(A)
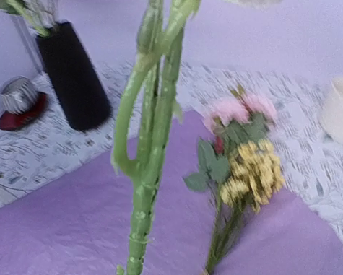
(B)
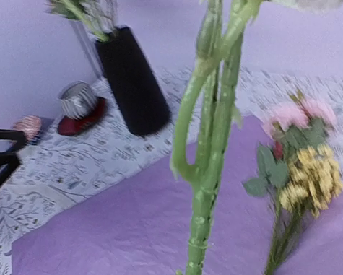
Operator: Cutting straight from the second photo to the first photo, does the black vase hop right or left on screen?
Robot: left
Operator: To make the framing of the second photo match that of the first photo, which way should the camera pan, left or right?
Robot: right
